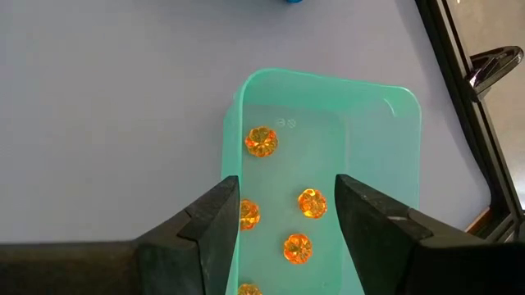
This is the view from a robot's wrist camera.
### Tell me how far the end effector's fingertips are from the teal bin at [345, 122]. Use mm.
139mm.

